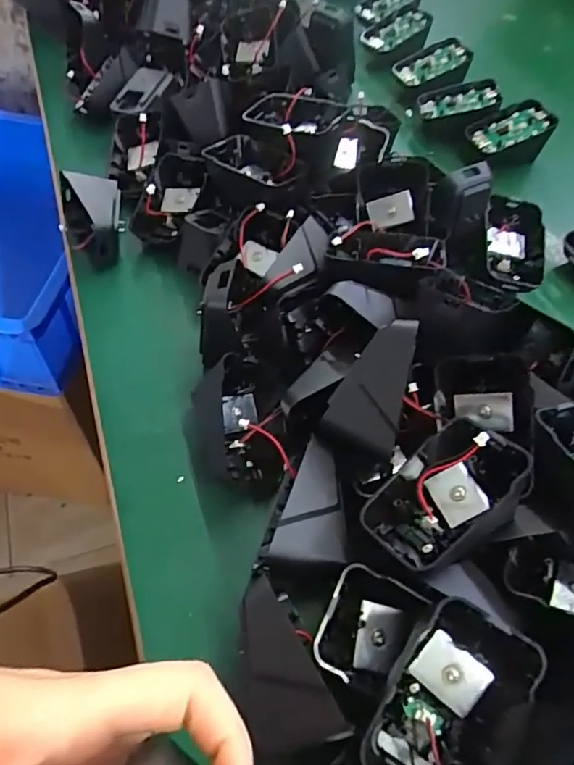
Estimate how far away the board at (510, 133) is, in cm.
47.9
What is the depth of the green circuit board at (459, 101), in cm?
50.0
